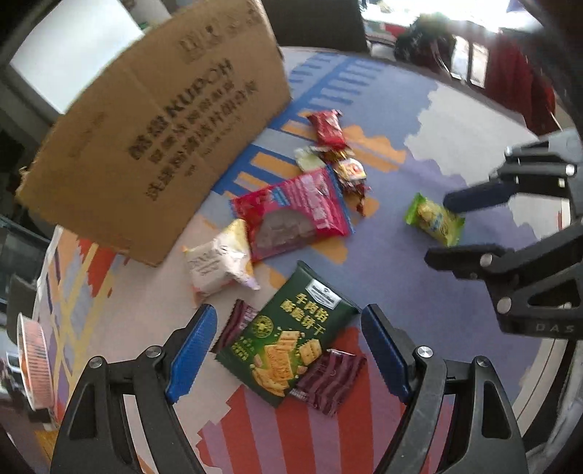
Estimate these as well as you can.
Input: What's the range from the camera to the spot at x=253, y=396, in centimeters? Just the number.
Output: 13.4
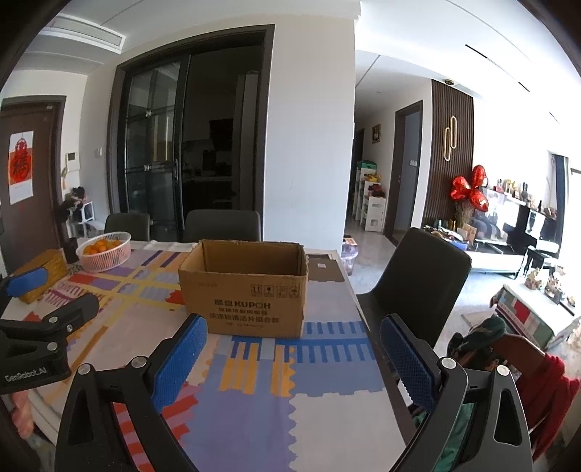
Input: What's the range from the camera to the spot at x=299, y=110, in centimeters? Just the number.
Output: 132.0
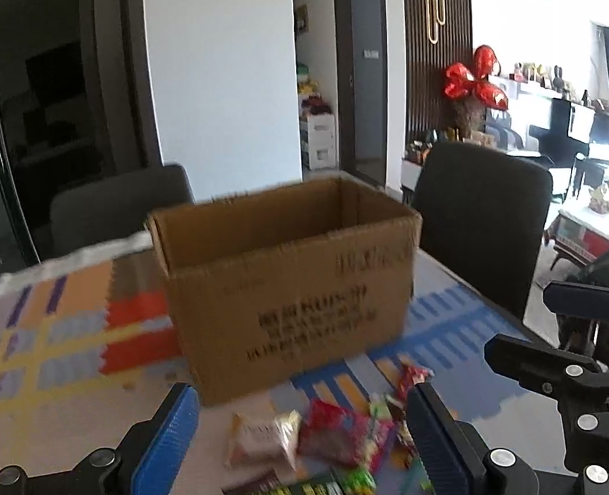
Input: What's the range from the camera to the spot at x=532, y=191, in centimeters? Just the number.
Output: 67.1
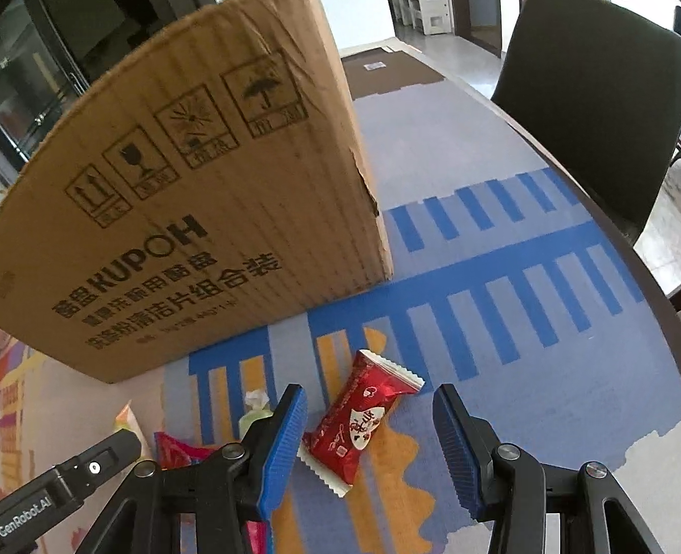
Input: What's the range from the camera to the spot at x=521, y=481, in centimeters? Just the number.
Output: 5.4
